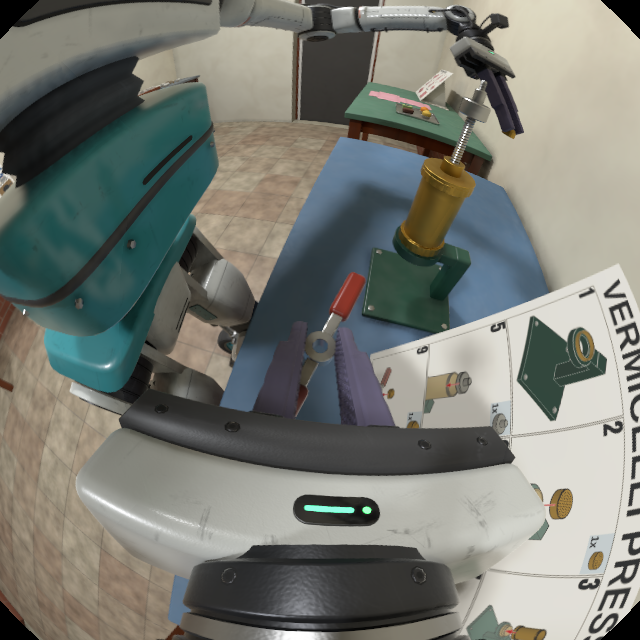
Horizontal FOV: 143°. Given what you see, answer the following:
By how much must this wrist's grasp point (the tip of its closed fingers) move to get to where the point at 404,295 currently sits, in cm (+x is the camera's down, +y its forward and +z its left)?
(-5.2, 16.8, -12.8)

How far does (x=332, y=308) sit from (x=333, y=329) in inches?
0.75

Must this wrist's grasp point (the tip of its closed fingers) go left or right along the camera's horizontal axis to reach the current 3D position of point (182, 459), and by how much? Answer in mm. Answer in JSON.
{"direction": "left", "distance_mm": 34}

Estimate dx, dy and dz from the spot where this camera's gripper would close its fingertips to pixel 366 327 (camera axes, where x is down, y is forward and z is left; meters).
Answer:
(-0.004, 0.149, -0.065)

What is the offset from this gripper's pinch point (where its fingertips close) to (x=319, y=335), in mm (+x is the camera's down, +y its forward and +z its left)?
(-2, -2, 1)

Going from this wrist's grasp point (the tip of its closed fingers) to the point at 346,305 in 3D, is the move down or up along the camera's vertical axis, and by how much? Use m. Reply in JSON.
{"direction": "up", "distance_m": 0.027}

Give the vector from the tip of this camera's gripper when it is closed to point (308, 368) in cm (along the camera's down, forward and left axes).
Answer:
(2.3, -1.3, 1.0)

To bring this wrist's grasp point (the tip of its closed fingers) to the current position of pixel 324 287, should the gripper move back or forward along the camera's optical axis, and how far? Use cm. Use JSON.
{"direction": "forward", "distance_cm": 17.8}

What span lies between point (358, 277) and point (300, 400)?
12.4cm

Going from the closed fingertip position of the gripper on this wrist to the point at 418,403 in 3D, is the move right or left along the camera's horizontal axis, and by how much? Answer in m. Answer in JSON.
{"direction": "right", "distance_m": 0.095}

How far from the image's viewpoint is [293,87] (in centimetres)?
213.2

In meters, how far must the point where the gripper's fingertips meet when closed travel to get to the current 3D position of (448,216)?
0.19

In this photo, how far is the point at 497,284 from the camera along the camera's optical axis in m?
0.42

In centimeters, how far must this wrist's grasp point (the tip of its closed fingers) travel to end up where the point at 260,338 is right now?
15.5

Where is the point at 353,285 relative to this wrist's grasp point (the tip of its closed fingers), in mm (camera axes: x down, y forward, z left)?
(-46, 24, -30)

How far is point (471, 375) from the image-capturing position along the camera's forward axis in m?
0.19

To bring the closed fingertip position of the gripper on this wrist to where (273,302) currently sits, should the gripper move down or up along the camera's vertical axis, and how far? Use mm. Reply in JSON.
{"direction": "up", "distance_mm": 40}

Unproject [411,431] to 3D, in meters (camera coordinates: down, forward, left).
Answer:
(0.037, 0.075, -0.030)

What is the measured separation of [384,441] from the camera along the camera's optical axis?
0.229 feet
